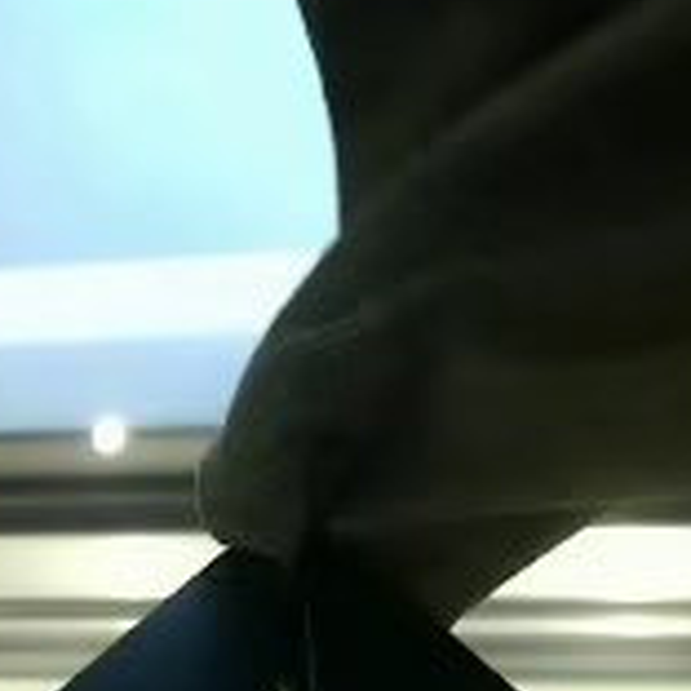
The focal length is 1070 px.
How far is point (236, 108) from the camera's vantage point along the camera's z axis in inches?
9.99

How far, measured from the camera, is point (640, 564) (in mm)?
291

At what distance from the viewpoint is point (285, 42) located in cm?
24.6

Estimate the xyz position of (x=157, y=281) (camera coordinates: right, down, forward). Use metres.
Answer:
(-0.049, -0.017, 0.276)

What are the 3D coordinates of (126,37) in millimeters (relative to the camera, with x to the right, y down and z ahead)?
(-52, -73, 251)

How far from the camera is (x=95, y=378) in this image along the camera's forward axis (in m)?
0.290

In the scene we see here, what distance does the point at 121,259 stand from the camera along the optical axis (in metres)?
0.274

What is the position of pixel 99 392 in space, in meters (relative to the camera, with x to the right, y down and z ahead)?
(-0.068, 0.013, 0.291)

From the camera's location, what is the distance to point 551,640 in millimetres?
306

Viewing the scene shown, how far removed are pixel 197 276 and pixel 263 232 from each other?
0.072ft

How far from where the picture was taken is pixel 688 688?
1.005 feet

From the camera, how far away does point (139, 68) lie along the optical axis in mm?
253

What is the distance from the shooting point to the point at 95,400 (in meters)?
0.292
